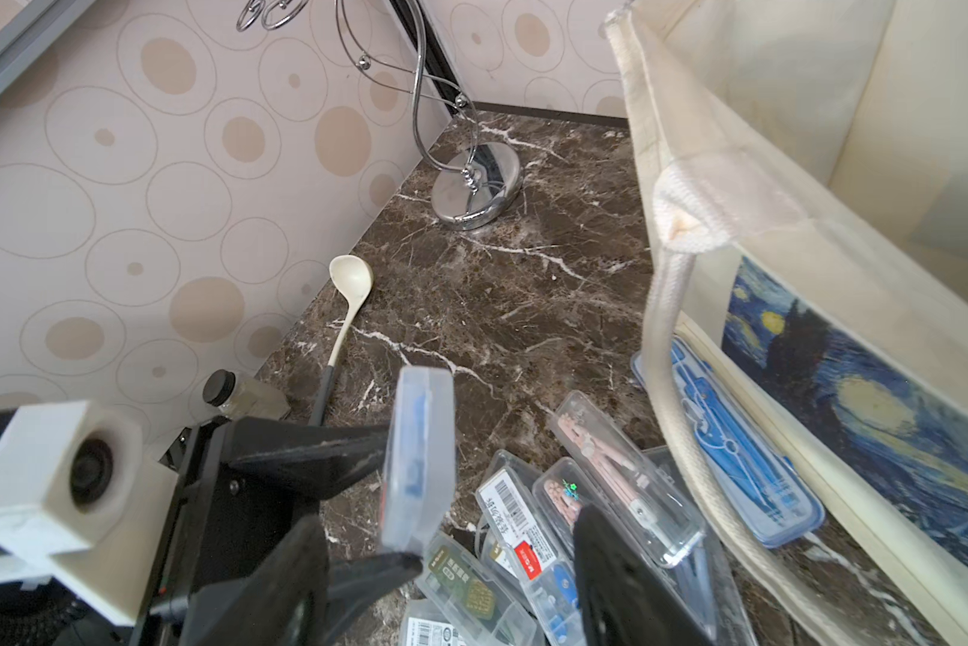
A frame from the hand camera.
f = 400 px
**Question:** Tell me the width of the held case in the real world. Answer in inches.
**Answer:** 0.8 inches

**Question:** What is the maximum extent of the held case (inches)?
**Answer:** 2.4 inches

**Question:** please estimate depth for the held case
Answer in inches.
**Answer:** 4.5 inches

